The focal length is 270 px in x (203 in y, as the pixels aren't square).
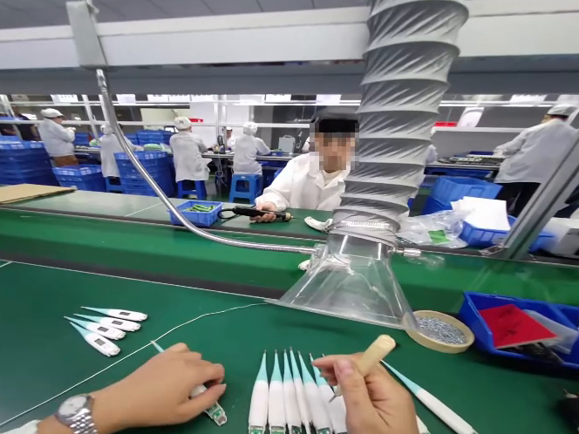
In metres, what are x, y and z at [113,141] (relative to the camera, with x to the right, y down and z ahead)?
(-2.419, -1.352, 3.662)

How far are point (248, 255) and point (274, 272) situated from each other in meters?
0.12

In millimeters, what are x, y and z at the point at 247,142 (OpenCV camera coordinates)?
(-553, -1192, 3557)

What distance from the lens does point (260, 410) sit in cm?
24.9

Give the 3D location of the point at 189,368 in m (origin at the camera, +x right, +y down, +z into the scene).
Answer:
(-0.101, 0.203, 0.238)

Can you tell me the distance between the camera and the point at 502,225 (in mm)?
958

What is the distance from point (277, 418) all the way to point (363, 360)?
143mm

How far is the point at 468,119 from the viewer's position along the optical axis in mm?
4250

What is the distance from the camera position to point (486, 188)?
3.37 meters

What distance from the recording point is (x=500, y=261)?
79.7cm

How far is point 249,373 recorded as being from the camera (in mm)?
299

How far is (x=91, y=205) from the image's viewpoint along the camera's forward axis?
1.02m

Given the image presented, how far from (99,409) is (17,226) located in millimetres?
938

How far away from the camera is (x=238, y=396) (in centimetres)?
26.7

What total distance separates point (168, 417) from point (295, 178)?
108.1 centimetres

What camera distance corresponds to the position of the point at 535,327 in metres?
0.37
